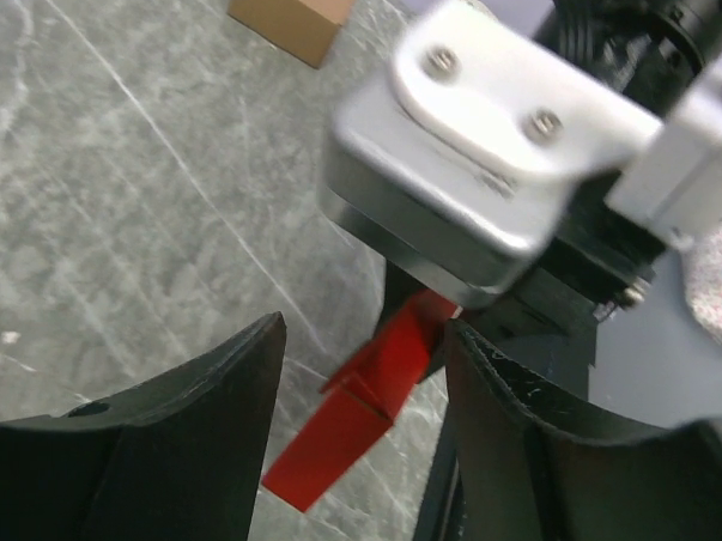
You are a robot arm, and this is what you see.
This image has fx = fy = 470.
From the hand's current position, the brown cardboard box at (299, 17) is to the left.
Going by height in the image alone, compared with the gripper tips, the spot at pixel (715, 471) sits lower.
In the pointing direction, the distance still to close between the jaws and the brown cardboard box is 35 cm.
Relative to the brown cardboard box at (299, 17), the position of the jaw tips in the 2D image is lower.
